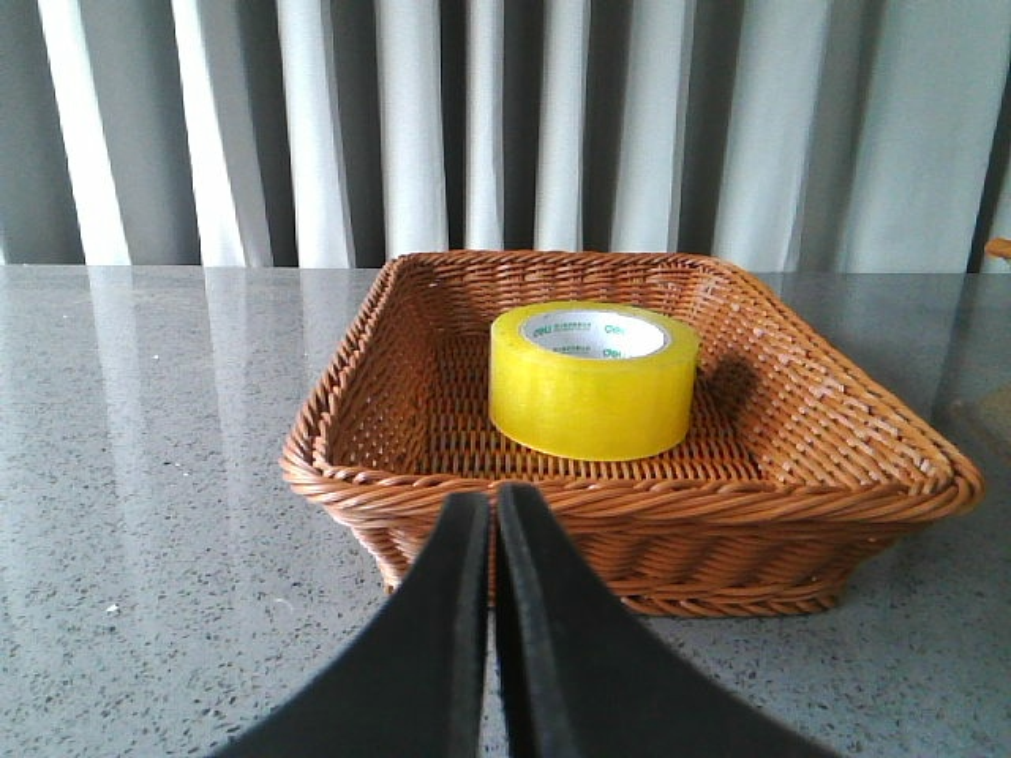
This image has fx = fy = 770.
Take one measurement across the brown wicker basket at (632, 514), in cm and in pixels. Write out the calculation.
Real size ≈ 24.3 cm
Edge pixels: (298, 413), (959, 450)
Size in the image = √((959 − 298)² + (450 − 413)²) = 662 px
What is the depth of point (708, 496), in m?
0.253
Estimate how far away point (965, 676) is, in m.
0.274
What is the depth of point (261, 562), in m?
0.324
